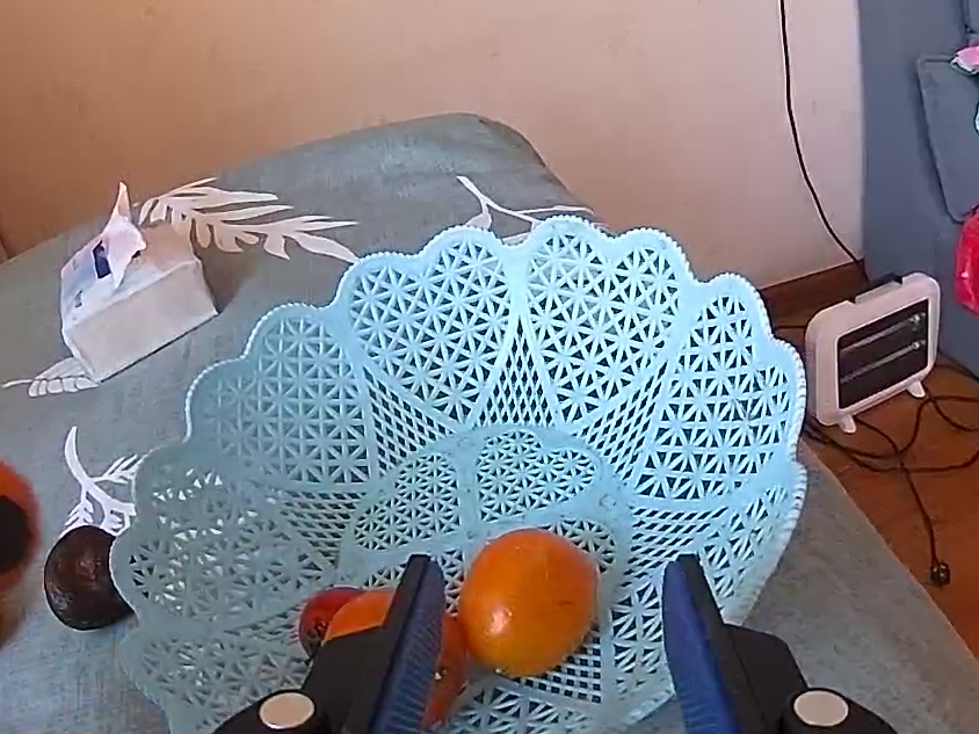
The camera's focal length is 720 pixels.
Operator: Pushing the dark fruit @ <80, 593> rightward: does that bring it nearer the image centre?
Robot: yes
Operator: In a left-right flipped copy of this picture, which side would the orange @ <531, 588> be on relative to the dark fruit @ <80, 593>, left or right?
Robot: left
